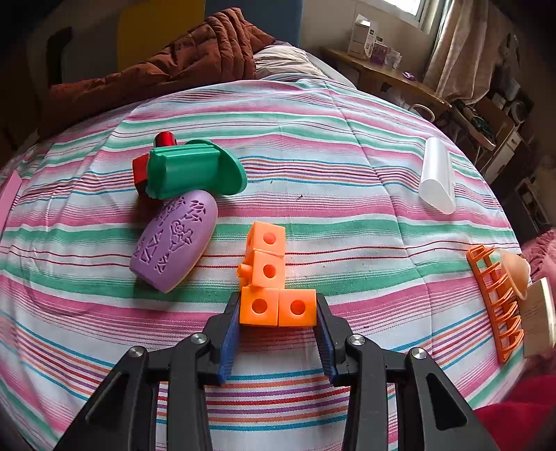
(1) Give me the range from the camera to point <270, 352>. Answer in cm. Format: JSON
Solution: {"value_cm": 10.9}
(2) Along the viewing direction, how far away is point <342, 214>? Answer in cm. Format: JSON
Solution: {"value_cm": 16.7}
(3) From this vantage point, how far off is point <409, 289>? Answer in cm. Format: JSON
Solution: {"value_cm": 13.3}
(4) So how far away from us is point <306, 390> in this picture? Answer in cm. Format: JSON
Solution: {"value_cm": 9.7}
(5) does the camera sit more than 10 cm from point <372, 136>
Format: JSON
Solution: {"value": true}
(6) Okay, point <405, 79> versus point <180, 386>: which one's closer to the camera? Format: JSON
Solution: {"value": "point <180, 386>"}
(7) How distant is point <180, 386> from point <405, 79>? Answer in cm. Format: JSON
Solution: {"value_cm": 102.6}
